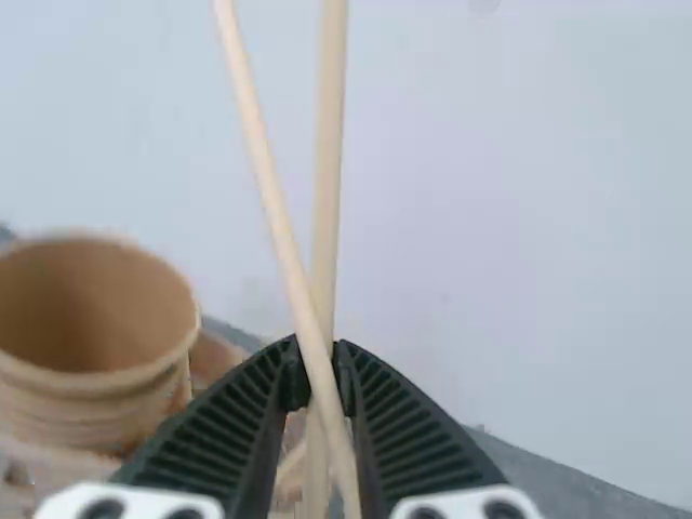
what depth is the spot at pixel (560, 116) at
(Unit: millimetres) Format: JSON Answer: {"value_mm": 371}
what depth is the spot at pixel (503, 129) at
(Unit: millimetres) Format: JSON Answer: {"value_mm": 380}
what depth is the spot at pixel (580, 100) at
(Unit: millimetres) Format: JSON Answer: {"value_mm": 365}
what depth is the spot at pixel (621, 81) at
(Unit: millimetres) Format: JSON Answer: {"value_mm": 356}
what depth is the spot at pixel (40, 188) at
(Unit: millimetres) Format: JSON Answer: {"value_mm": 472}
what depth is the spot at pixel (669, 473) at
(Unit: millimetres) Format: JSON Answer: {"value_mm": 503}
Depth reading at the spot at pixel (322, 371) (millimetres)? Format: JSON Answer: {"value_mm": 121}
